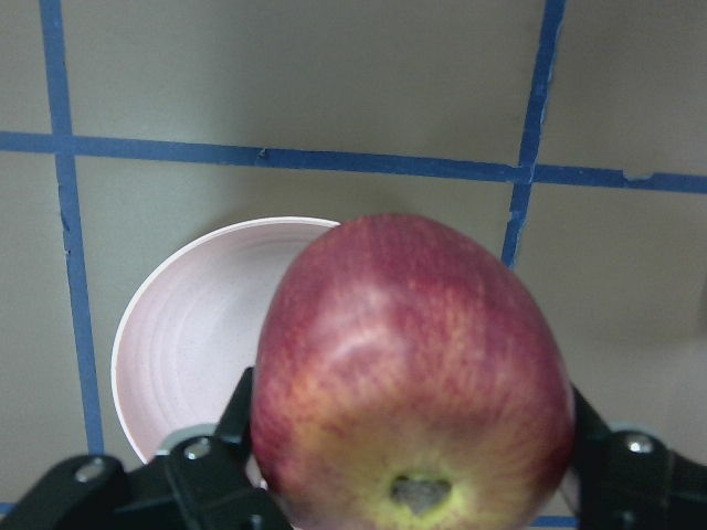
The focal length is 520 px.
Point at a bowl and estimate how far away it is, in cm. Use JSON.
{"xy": [185, 345], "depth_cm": 29.1}
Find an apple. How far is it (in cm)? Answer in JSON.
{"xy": [413, 405], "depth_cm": 9.0}
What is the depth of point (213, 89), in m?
0.256
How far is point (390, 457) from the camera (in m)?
0.094
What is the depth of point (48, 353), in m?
0.299
